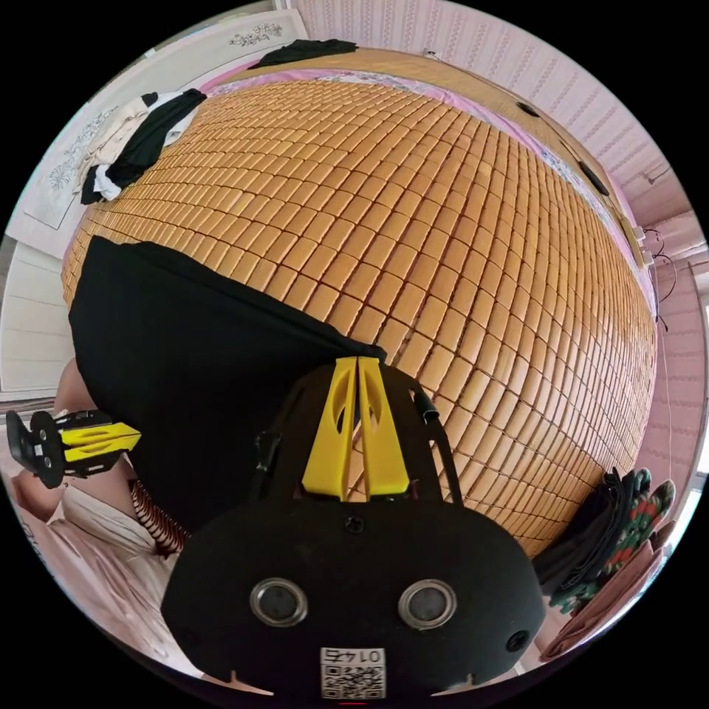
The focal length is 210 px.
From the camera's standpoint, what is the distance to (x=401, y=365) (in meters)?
0.195

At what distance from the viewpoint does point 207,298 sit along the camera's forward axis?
168 mm

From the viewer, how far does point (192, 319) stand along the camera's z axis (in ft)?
0.542

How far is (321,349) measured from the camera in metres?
0.170

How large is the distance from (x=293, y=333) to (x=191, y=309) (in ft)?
0.383

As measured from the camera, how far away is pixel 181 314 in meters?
0.165

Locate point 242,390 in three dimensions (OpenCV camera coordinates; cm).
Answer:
(-9.9, 2.6, 16.4)

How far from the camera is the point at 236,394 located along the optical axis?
164 mm

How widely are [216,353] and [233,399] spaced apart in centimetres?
4.6

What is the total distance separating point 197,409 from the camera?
0.163 metres

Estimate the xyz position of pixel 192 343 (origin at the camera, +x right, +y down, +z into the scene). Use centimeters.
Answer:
(-15.9, -1.7, 16.4)

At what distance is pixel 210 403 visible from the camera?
16.4 cm

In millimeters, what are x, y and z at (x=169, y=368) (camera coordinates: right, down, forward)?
(-191, 8, 161)

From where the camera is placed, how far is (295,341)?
0.168 m
